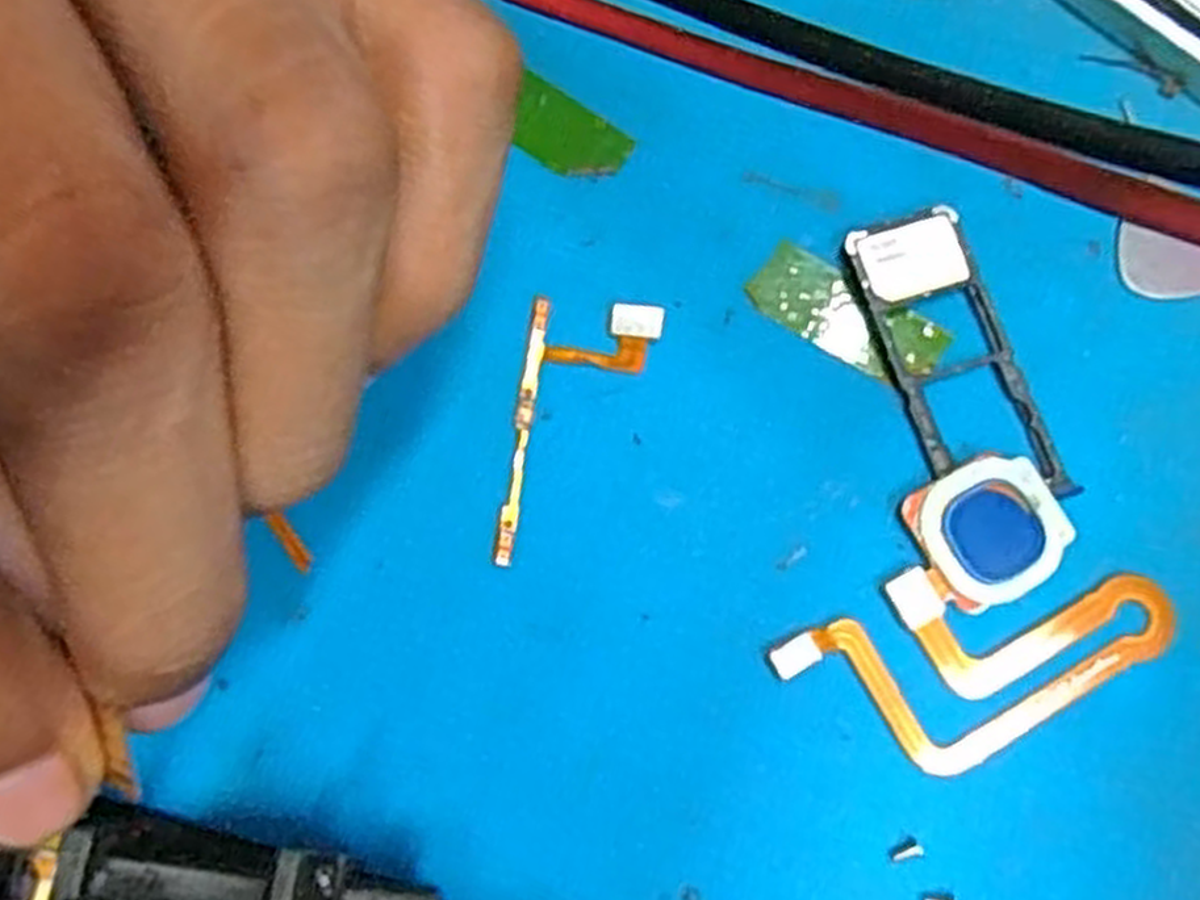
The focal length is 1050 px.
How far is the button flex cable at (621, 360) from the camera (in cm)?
12.6
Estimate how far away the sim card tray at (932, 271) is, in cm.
12.7
